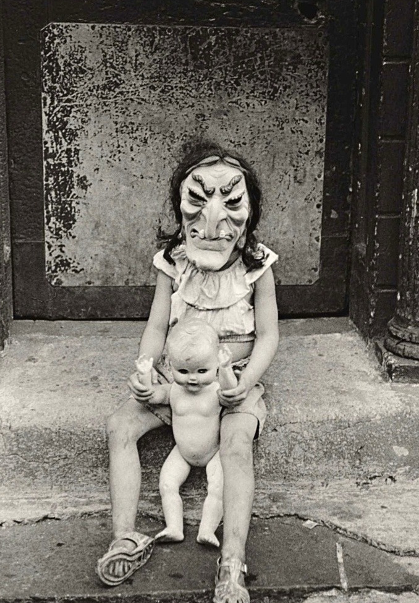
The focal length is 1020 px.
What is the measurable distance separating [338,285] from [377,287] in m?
0.44

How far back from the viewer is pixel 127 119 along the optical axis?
175 inches

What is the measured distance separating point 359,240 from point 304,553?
1618 millimetres

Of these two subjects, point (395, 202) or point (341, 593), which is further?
point (395, 202)

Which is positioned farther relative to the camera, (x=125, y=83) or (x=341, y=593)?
(x=125, y=83)

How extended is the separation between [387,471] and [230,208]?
1190 mm

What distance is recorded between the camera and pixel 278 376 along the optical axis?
4117 mm

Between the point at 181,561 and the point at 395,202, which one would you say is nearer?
the point at 181,561

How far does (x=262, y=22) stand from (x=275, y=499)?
6.56 feet

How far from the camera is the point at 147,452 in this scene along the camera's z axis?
373cm

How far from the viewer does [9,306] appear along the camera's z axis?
4.51m

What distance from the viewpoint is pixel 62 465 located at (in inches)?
149

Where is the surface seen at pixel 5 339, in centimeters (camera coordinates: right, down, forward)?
(-87, 16, 435)

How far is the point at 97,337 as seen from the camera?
4498 mm

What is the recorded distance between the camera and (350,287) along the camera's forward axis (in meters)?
4.69

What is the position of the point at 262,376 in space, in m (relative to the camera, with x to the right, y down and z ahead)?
(0.21, 0.30, 4.09)

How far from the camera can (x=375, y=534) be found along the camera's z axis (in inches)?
138

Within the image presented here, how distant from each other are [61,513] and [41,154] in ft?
5.33

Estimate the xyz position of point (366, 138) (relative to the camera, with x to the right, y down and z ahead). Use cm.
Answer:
(67, -70, 436)

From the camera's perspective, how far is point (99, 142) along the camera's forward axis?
4.46 meters

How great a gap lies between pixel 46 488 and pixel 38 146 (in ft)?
4.98
